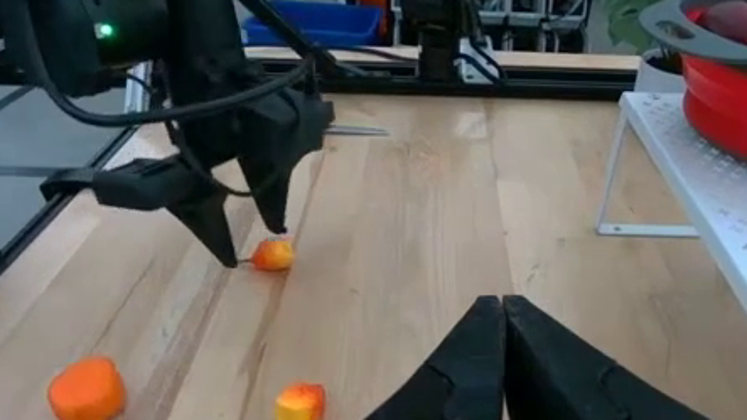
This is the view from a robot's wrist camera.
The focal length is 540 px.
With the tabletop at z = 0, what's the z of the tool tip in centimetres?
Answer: 23
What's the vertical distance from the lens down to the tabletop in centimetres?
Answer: 31
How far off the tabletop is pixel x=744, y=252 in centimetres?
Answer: 14
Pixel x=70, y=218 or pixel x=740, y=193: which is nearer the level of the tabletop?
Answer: pixel x=70, y=218
